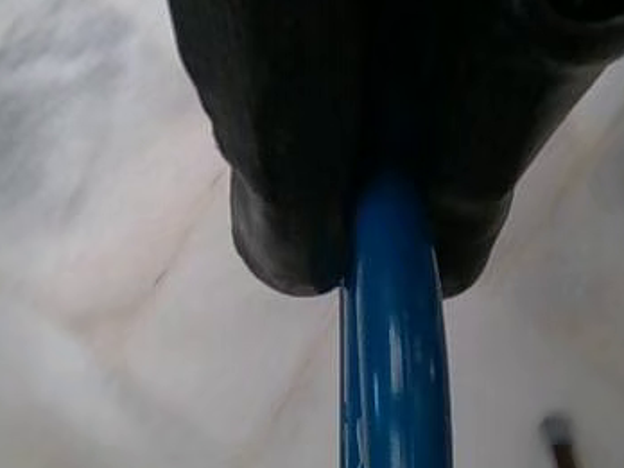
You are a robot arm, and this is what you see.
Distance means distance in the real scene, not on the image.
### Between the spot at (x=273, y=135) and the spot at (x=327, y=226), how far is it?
15 mm

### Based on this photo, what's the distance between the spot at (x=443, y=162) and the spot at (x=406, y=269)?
12 mm

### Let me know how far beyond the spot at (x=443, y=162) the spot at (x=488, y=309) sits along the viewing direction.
544 mm

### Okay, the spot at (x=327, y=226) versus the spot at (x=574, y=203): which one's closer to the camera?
The spot at (x=327, y=226)

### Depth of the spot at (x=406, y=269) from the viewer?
71 mm

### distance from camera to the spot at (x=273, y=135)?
67 mm

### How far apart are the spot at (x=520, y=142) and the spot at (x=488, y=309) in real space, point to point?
568 mm

